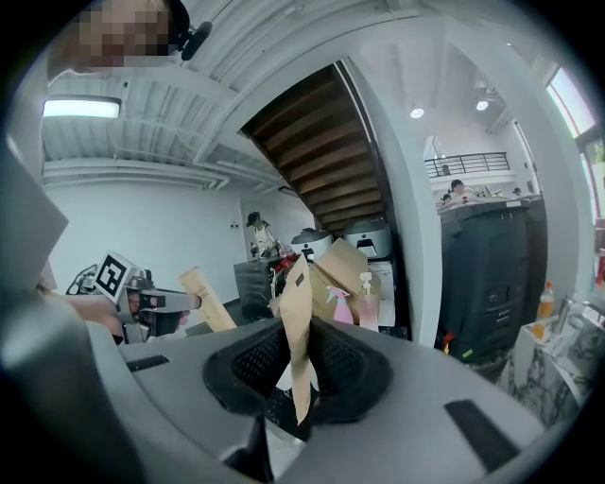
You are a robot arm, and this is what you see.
The surface at column 259, row 333 and the surface at column 361, row 115 sit about 1.95 m from each other.
The surface at column 239, row 146 and the surface at column 388, row 257 sit about 2.35 m from each other.
The surface at column 351, row 124 and the surface at column 325, row 274 sit about 1.74 m from each other.
